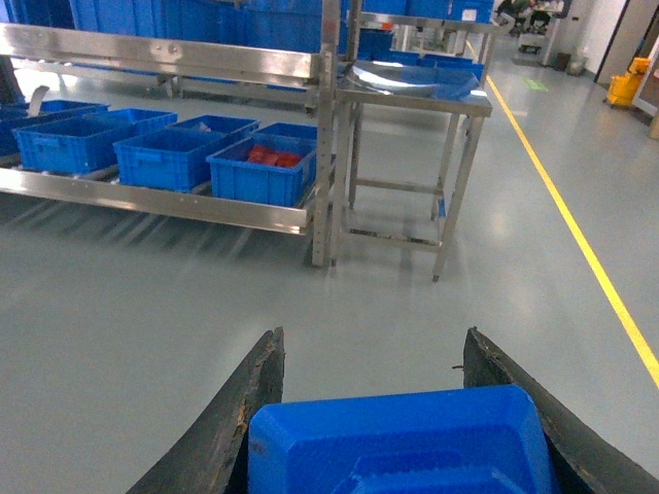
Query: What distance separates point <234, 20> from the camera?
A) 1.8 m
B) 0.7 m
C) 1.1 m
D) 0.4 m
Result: A
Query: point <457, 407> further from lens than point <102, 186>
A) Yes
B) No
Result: B
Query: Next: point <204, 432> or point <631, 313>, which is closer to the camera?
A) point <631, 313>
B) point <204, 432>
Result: B
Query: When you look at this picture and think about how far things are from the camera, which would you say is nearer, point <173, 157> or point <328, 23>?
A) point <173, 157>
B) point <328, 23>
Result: B
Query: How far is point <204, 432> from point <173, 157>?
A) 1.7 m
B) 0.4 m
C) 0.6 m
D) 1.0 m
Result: A
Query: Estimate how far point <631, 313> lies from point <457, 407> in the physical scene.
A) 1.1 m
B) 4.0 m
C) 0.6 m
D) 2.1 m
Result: D
